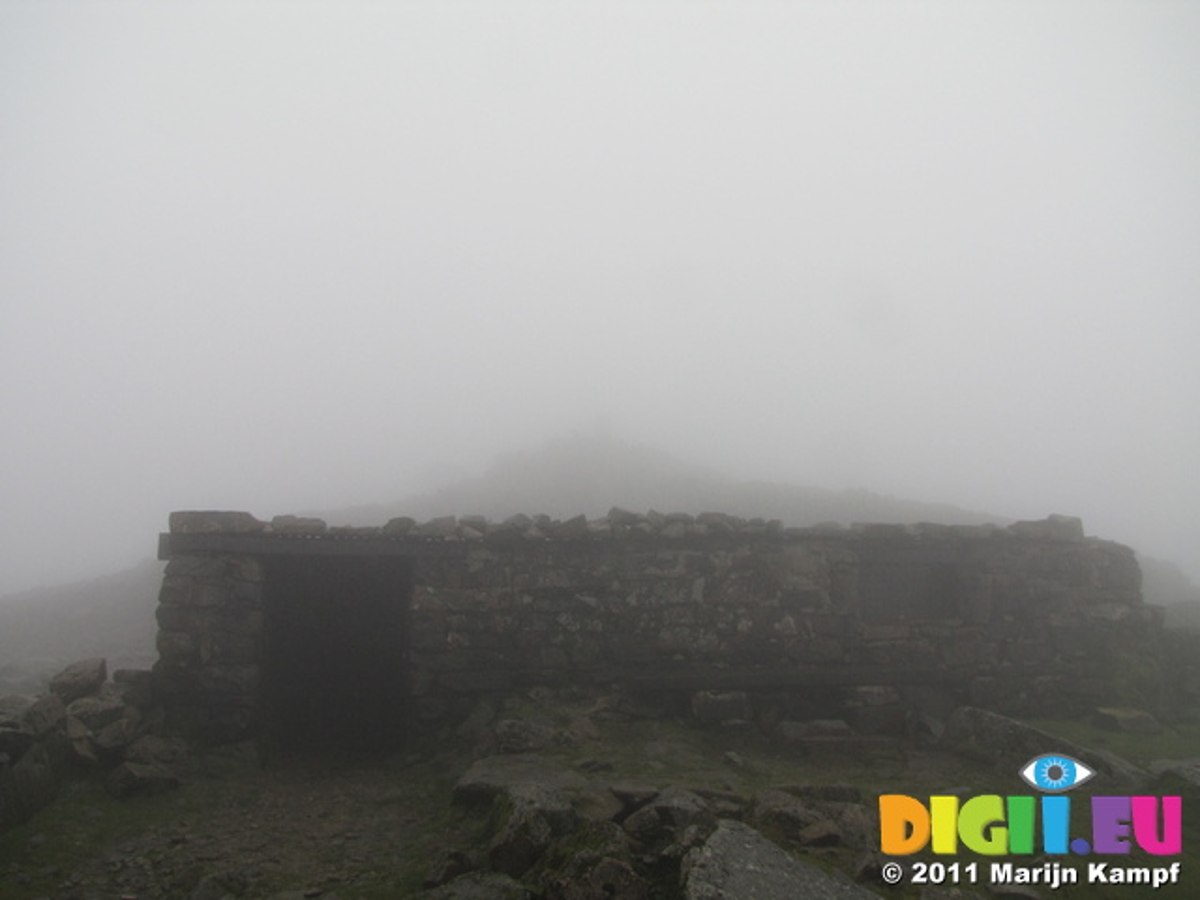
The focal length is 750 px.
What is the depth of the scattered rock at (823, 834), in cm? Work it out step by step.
Edge pixels: (798, 834), (842, 833)
True span: about 28.4 cm
Apparent span = sqrt((842 - 798)^2 + (834 - 833)^2) = 44 px
Depth = focal length * true span / apparent span = 750 * 28.4 / 44 = 484.1 cm
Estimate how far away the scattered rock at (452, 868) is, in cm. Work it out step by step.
Edge pixels: (423, 883), (474, 858)
True span: about 37.4 cm
Apparent span = sqrt((474 - 423)^2 + (883 - 858)^2) = 57 px
Depth = focal length * true span / apparent span = 750 * 37.4 / 57 = 492.1 cm
